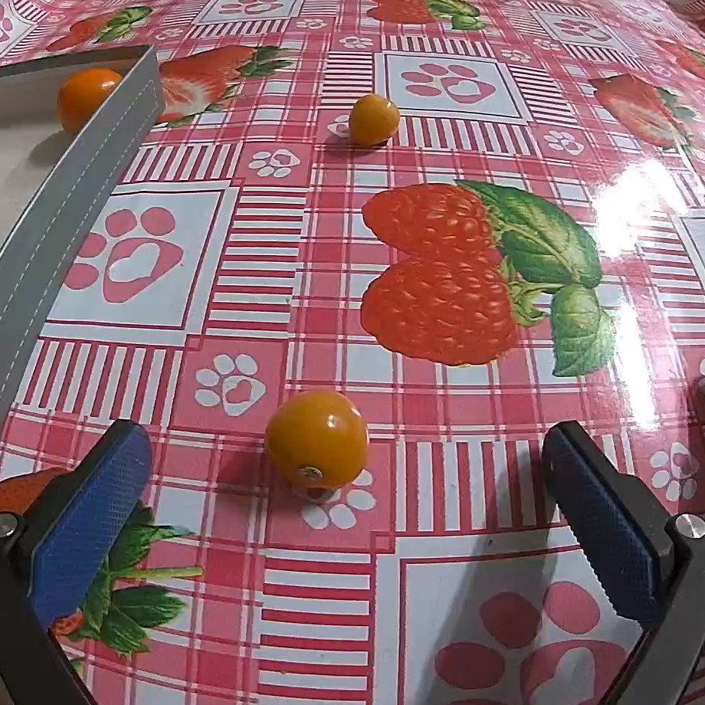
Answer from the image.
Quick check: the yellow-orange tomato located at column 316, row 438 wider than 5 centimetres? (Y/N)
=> N
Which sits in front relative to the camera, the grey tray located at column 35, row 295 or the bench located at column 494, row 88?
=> The grey tray
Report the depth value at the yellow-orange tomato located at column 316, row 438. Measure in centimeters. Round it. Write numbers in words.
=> Ten centimetres
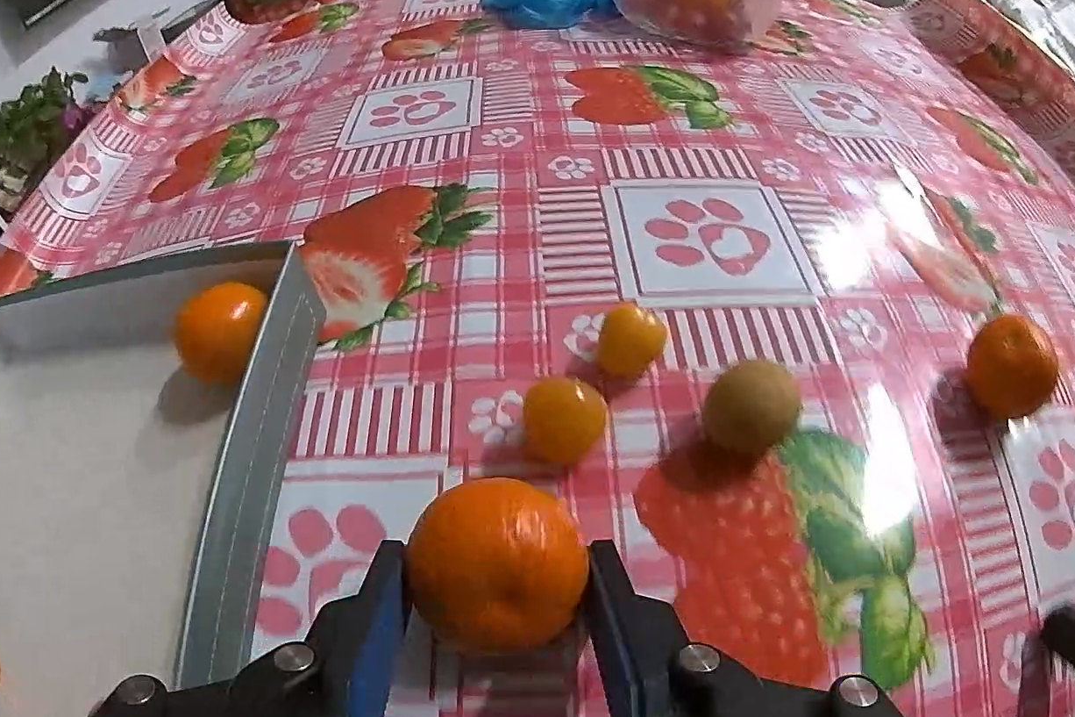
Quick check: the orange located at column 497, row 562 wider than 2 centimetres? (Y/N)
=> Y
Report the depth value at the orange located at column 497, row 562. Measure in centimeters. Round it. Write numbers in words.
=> Ten centimetres
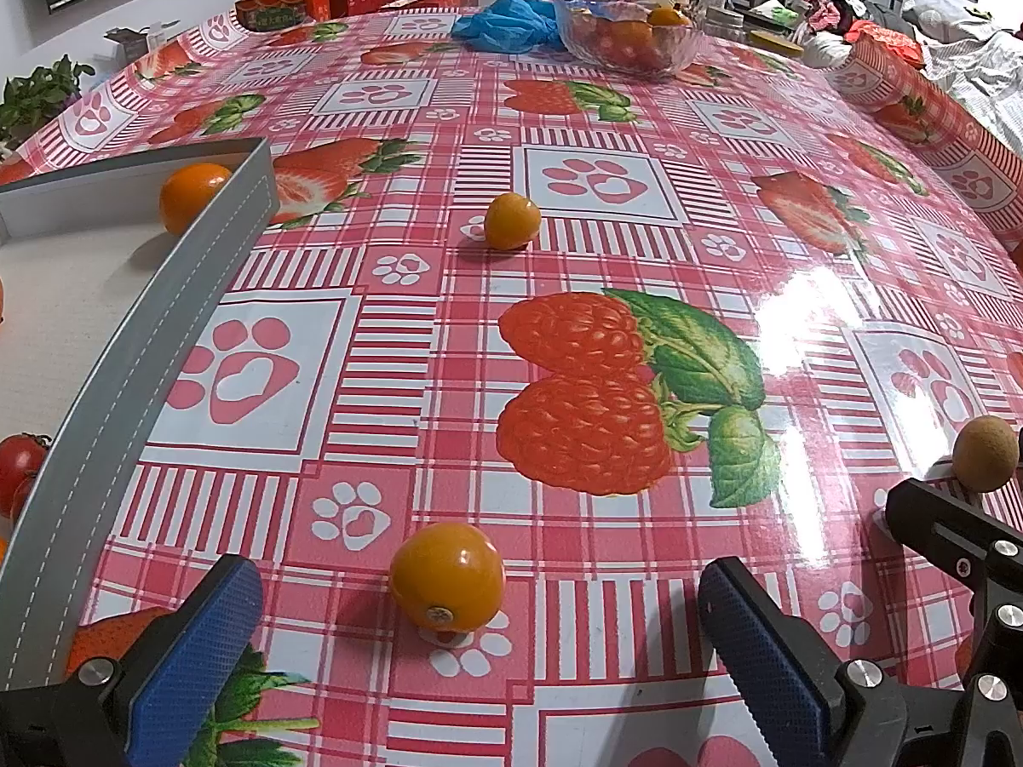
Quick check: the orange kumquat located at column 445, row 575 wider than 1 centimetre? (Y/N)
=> Y
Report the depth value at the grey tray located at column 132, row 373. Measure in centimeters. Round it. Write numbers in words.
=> Twelve centimetres
